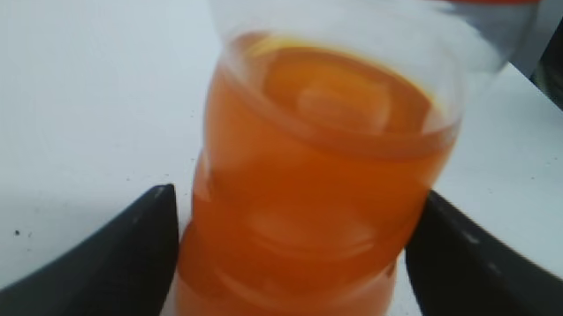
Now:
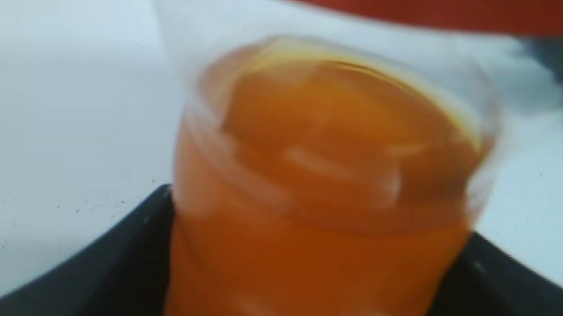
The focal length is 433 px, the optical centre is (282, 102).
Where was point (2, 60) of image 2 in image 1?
[57, 49]
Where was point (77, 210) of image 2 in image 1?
[136, 180]
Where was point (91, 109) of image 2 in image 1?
[141, 97]
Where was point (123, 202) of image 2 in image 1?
[175, 176]
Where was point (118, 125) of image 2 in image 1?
[166, 112]
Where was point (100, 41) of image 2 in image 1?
[144, 39]
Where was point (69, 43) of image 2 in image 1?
[117, 38]
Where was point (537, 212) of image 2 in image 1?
[534, 211]
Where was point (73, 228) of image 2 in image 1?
[134, 194]
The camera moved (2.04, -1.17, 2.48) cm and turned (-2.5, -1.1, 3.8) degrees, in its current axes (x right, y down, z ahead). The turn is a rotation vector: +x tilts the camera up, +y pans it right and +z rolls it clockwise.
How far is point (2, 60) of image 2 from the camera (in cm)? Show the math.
Same point in image 1: (57, 49)
Lens distortion: small
With the camera's turn undone = (57, 49) rotated by (2.5, 1.1, -3.8) degrees = (63, 45)
Disparity in x = 63 - 2 = 61 px
Pixels from centre = 63 - 282 = -219 px
Depth = (focal length × move right - pixels from centre × move ahead) / disparity = (433 × 2.04 - (-219) × 2.48) / 61 = (883.32 - (-543.12)) / 61 = 1426.44 / 61 = 23.4 cm
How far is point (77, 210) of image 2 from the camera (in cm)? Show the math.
Same point in image 1: (136, 180)
Lens distortion: small
With the camera's turn undone = (136, 180) rotated by (2.5, 1.1, -3.8) degrees = (151, 169)
Disparity in x = 151 - 77 = 74 px
Pixels from centre = 151 - 282 = -131 px
Depth = (focal length × move right - pixels from centre × move ahead) / disparity = (433 × 2.04 - (-131) × 2.48) / 74 = (883.32 - (-324.88)) / 74 = 1208.2 / 74 = 16.3 cm
